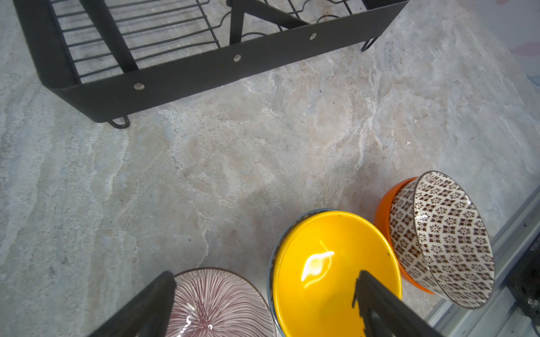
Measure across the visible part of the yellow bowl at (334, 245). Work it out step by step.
Actual size ≈ 11.0 cm
Edges: (272, 275), (399, 272)
Size in the image = √((399 − 272)² + (275 − 272)²) = 127 px
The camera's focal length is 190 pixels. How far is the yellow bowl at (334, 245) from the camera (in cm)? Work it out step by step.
Distance from the camera = focal length × actual size ÷ size in the image = 190 × 11.0 ÷ 127 = 16.5 cm
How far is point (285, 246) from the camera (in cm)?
15.6
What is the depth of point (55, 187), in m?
0.188
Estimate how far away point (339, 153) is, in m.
0.264
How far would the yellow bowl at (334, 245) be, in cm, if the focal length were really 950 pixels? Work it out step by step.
Distance from the camera = focal length × actual size ÷ size in the image = 950 × 11.0 ÷ 127 = 82.3 cm
